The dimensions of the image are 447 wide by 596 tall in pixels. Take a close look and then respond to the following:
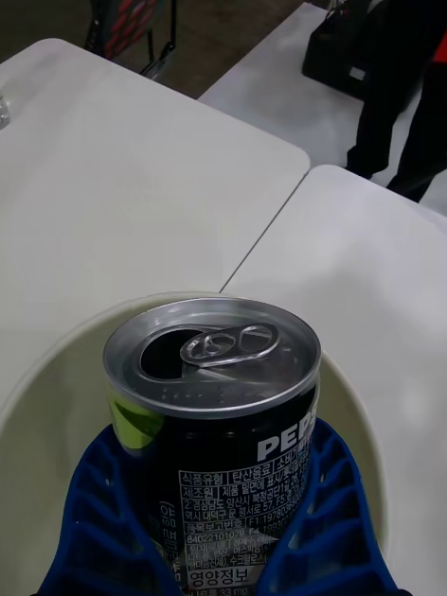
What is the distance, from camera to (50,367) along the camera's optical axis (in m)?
0.210

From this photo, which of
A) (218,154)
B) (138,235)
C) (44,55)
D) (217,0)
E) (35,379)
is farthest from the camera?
(217,0)

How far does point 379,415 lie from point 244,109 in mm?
2035

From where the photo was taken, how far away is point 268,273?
50.6 cm

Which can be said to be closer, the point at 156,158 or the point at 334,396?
the point at 334,396

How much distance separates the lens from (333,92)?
7.138 ft

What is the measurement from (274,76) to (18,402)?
2.499 meters

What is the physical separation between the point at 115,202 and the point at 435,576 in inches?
23.00

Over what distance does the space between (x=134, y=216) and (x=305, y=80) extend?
84.51 inches

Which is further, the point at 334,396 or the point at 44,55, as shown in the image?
the point at 44,55

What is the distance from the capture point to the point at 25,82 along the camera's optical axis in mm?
670

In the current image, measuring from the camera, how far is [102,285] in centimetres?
48.6

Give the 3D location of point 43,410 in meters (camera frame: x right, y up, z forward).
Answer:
(-0.106, -0.066, 0.216)

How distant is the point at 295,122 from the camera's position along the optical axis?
2.039 m

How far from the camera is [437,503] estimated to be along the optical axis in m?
0.389

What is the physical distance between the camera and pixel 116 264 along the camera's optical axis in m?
0.502

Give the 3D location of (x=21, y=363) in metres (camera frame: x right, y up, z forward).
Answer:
(-0.237, -0.077, 0.432)
